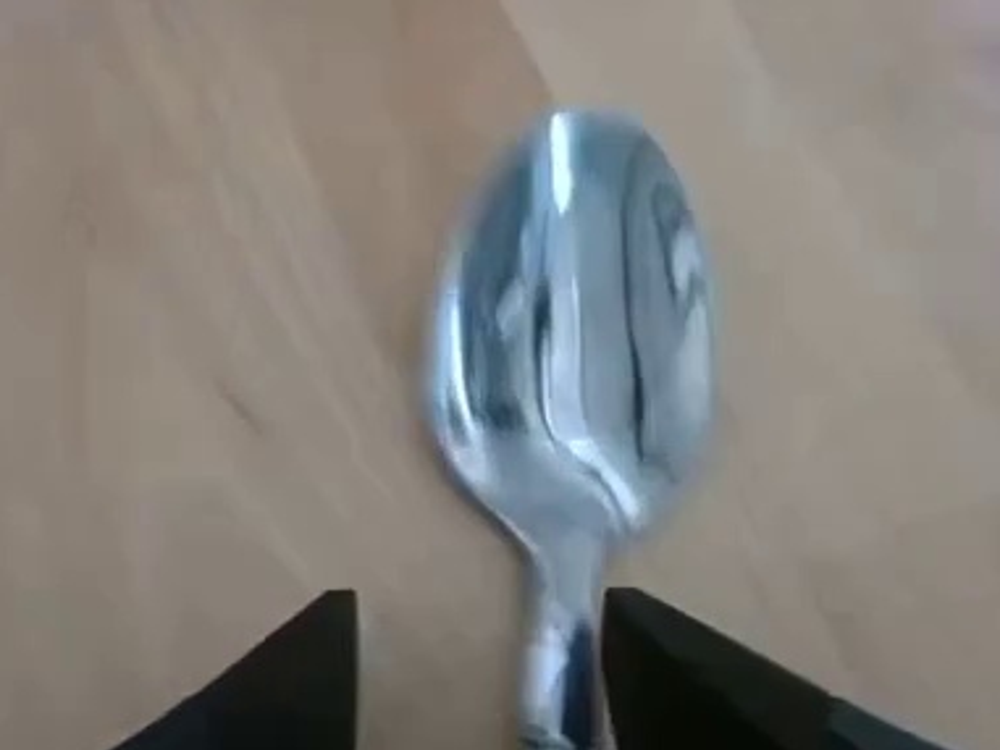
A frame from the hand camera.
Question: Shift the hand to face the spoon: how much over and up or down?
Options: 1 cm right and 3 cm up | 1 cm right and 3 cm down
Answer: 1 cm right and 3 cm up

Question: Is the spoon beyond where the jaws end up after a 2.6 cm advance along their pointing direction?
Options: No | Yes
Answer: No

